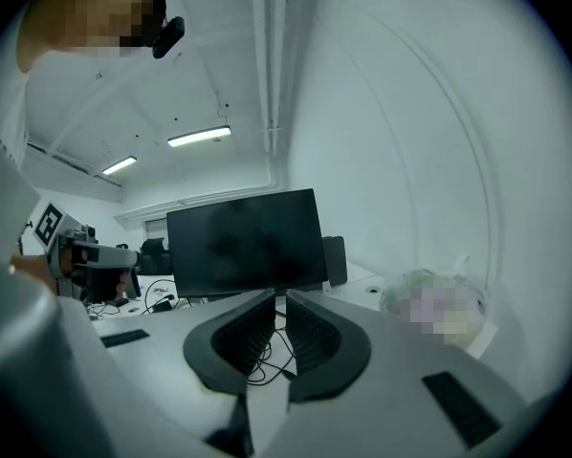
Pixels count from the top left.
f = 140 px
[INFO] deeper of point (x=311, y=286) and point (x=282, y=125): Point (x=282, y=125)
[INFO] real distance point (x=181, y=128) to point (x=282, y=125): 2110mm
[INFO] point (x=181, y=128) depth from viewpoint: 2152mm
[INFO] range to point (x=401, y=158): 472mm
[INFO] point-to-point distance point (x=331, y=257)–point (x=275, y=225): 313mm
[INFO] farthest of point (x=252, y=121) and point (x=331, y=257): Point (x=252, y=121)
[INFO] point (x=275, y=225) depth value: 529mm
